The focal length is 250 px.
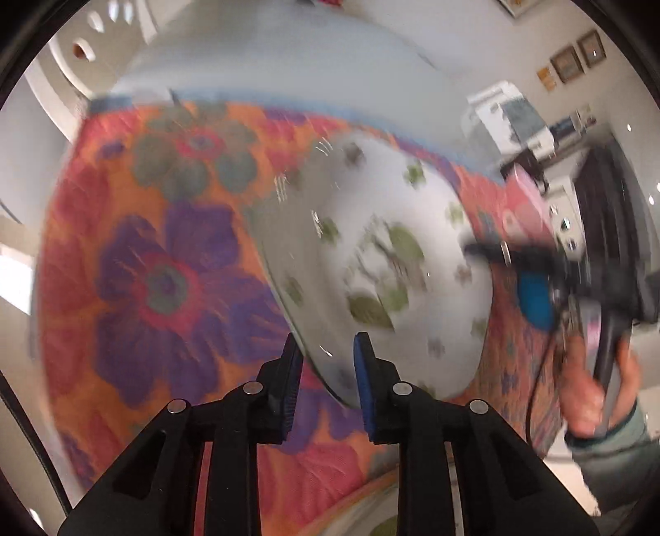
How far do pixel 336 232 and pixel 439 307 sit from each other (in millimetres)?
92

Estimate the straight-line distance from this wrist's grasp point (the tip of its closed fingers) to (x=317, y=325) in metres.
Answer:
0.01

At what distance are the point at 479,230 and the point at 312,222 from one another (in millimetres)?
230

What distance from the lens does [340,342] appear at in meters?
0.13

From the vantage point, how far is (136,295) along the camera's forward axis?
10.6cm

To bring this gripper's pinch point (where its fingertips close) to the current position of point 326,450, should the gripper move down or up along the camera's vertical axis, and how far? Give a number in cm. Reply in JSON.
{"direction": "down", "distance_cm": 7.1}

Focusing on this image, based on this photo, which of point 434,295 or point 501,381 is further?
point 501,381

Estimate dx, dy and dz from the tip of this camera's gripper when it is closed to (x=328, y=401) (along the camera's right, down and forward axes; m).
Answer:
(0.001, 0.040, 0.007)

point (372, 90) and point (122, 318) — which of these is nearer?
point (122, 318)

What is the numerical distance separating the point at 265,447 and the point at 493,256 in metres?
0.19

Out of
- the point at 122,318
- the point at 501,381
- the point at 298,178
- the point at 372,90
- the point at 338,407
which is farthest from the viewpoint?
the point at 372,90

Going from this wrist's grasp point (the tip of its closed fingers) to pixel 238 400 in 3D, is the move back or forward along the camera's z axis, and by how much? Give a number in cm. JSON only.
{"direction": "back", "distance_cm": 6.3}

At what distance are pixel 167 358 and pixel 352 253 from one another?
12.4cm

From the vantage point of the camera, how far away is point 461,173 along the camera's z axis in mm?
299

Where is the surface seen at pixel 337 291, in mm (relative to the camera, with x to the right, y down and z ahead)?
(6, 9, 146)

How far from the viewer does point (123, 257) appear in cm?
10.7

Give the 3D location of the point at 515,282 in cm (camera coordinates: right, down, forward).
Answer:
(26.2, 1.0, 28.4)

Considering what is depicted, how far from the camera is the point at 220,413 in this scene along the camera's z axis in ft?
0.21

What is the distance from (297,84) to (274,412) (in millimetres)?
295

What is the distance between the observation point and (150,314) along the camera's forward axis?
4.24 inches

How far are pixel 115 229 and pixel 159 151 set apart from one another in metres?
0.06

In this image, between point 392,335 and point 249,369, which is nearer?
point 249,369

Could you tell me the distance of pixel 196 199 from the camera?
0.444ft

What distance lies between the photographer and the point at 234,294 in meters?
0.13

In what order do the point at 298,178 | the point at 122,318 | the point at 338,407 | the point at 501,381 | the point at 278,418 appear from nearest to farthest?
the point at 278,418 → the point at 122,318 → the point at 338,407 → the point at 298,178 → the point at 501,381

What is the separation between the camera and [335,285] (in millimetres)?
147

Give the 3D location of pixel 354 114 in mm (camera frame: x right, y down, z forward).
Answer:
(29, -176, 236)
